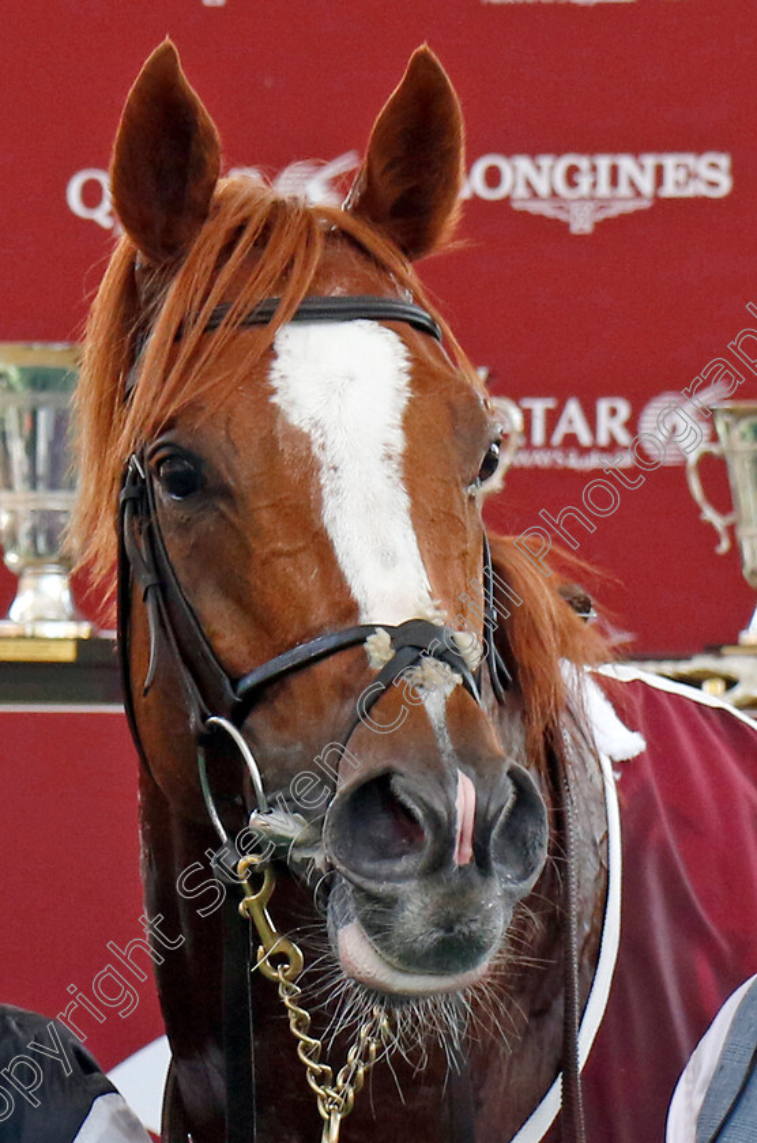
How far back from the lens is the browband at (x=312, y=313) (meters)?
1.26 meters.

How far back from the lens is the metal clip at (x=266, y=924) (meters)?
1.24 meters.

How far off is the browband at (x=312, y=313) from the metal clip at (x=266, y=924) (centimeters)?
42 centimeters.

